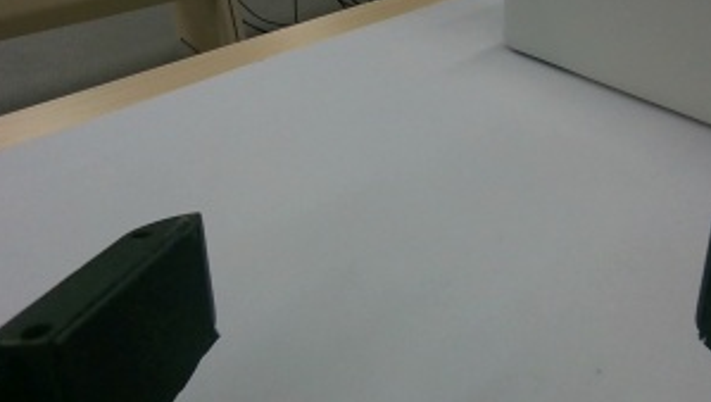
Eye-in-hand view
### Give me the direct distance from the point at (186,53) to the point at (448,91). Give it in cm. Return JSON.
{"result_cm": 190.8}

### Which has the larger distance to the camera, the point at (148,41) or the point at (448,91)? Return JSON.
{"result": "point at (148,41)"}

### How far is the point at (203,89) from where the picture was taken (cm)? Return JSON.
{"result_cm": 41.9}

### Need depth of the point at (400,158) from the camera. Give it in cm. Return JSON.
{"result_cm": 33.2}

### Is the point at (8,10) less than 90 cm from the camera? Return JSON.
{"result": false}

